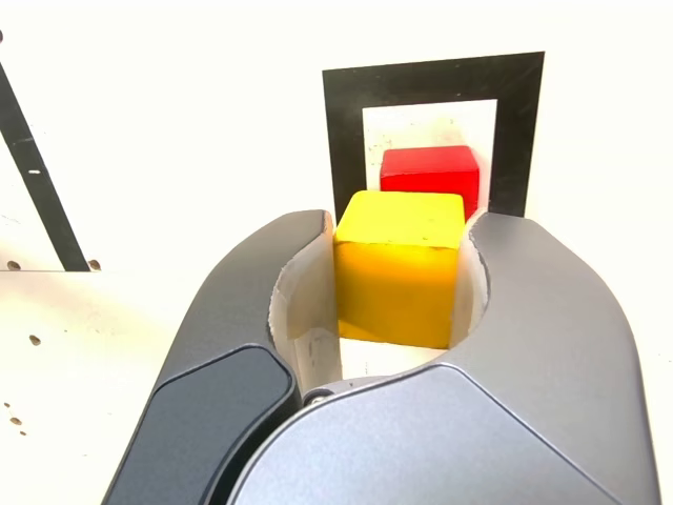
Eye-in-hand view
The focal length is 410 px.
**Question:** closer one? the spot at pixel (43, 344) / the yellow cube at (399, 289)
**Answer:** the yellow cube at (399, 289)

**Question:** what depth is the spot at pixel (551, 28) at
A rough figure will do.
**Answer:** about 7 in

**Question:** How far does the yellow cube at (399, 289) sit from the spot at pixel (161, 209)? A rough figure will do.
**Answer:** about 7 in

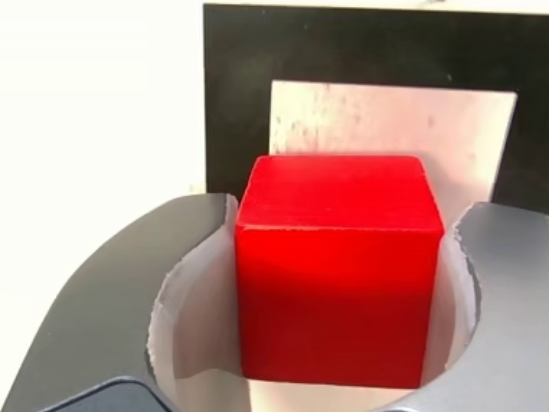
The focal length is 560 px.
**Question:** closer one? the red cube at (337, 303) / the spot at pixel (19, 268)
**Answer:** the red cube at (337, 303)

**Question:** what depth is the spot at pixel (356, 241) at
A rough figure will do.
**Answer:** about 4 in

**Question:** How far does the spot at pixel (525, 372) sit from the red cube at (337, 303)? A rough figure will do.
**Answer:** about 2 in

